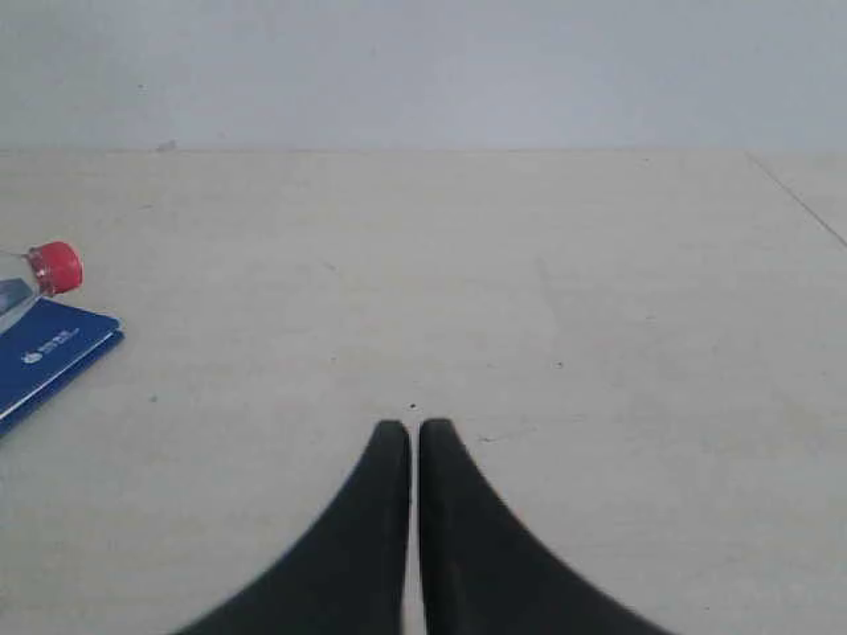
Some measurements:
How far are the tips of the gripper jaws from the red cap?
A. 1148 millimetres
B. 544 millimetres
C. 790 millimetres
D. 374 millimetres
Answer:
D
